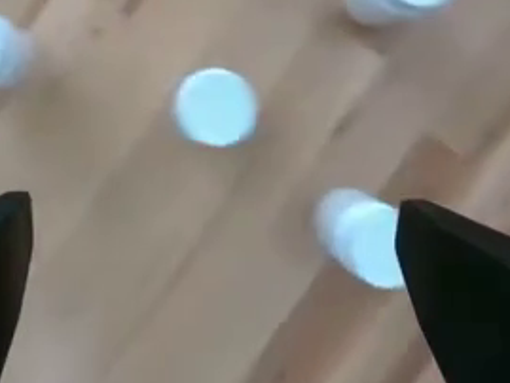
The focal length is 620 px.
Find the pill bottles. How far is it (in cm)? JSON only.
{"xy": [215, 107], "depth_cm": 28.9}
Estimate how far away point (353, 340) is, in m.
0.367
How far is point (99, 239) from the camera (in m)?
0.362
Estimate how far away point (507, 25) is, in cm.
36.0
